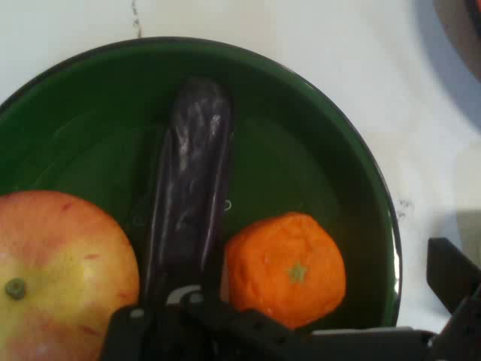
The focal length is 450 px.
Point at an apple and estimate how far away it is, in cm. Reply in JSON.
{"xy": [60, 271], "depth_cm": 16.7}
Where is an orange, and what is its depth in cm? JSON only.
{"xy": [285, 268], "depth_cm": 19.8}
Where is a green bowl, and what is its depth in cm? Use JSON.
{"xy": [316, 150], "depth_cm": 25.1}
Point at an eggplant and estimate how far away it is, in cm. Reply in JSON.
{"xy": [188, 188], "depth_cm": 21.5}
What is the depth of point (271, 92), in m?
0.249
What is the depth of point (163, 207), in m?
0.211
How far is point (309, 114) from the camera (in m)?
0.246
